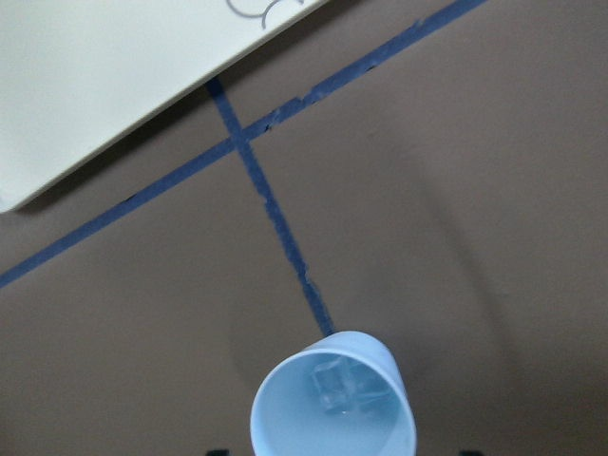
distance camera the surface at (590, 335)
24.7 centimetres
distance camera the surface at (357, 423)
26.2 centimetres
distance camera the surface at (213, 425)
30.3 centimetres
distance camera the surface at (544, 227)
25.2 centimetres
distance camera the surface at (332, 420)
26.2 centimetres
